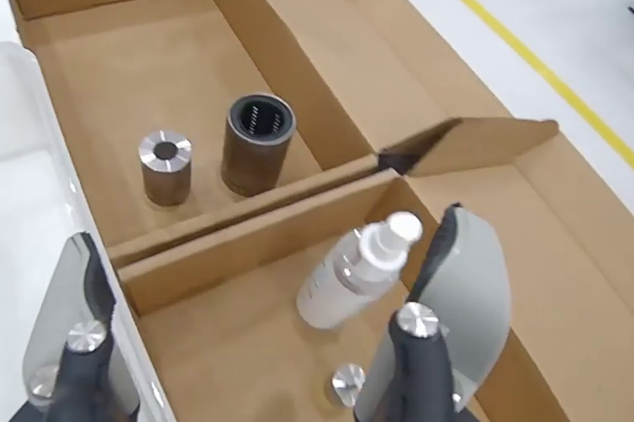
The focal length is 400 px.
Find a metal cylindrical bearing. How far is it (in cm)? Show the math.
Pixel: (261, 124)
Opposite edges: (236, 192), (270, 95)
Span in the image = √((270 − 236)² + (192 − 95)²) = 103 px
Real span ≈ 8.4 cm
Depth = focal length × real span / span in the image = 400 × 8.4 / 103 = 32.6 cm
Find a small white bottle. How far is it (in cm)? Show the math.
Pixel: (366, 263)
Opposite edges: (336, 243), (384, 292)
Span in the image = √((384 − 336)² + (292 − 243)²) = 69 px
Real span ≈ 3.9 cm
Depth = focal length × real span / span in the image = 400 × 3.9 / 69 = 22.6 cm
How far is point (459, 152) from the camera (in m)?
0.319
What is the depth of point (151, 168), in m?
0.291
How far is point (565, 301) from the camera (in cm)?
30.9
